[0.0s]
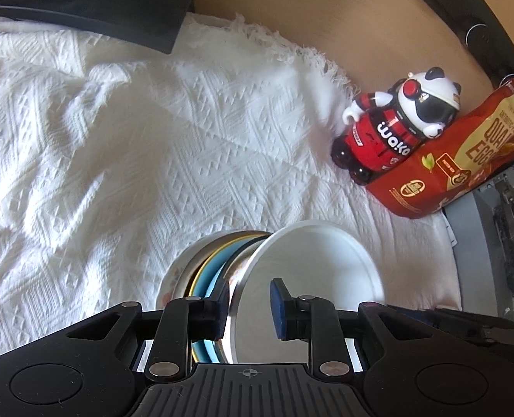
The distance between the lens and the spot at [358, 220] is 455 mm.
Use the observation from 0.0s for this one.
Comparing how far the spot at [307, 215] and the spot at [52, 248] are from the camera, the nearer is the spot at [52, 248].
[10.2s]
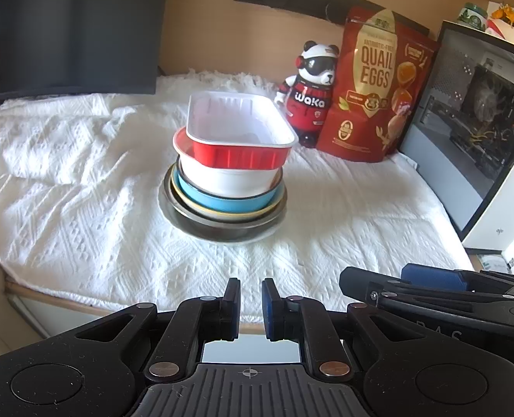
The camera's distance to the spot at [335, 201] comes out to 534 mm.
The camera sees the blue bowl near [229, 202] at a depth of 340 mm.
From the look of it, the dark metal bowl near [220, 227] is 346 mm from the camera.
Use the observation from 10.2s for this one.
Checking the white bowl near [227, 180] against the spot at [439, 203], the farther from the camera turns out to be the spot at [439, 203].
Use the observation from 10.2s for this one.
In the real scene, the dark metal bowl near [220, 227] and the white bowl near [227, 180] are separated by 59 mm, point to point.
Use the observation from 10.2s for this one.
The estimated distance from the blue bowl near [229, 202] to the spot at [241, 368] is 285 mm.
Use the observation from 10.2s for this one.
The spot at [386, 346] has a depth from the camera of 65 mm.
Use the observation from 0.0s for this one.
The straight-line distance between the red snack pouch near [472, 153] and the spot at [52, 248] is 554 mm.
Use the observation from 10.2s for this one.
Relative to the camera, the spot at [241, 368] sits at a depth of 61 mm.
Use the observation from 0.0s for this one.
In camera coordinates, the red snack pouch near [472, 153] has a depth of 347 mm.
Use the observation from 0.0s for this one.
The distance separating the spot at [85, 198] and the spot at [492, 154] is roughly 572 mm.
